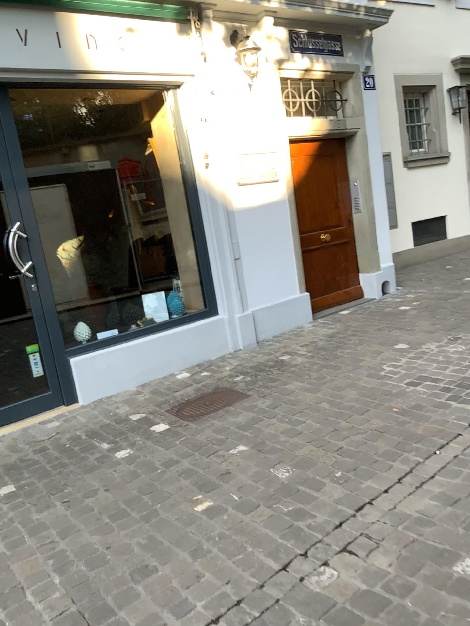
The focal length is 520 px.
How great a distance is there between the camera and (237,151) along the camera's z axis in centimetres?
465

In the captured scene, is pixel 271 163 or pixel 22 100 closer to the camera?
pixel 22 100

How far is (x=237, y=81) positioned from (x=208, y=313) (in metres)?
2.07

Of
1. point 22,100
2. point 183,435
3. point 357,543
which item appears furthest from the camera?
point 22,100

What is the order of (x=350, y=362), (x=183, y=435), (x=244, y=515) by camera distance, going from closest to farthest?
(x=244, y=515)
(x=183, y=435)
(x=350, y=362)

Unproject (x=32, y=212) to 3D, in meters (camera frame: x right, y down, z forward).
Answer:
(-1.48, -0.69, 3.84)

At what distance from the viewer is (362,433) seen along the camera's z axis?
2.77 metres

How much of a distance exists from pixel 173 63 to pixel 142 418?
2818 mm

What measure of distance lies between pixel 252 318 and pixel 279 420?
179cm

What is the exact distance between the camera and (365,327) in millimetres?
4617

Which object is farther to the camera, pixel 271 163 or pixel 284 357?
pixel 271 163

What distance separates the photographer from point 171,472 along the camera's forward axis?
106 inches

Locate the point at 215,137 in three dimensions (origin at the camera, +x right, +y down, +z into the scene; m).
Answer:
(-0.16, -1.46, 4.51)

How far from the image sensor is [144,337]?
4.28 meters

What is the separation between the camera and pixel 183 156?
477cm

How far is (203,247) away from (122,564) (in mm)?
3102

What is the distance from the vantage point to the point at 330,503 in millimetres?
2205

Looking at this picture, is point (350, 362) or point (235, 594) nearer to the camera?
point (235, 594)

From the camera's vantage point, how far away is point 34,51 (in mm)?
3572

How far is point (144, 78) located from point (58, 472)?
9.84 ft

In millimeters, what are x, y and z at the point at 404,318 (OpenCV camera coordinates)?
(1525, 106, 4688)

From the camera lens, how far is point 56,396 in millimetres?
4020

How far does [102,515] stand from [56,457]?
2.66ft
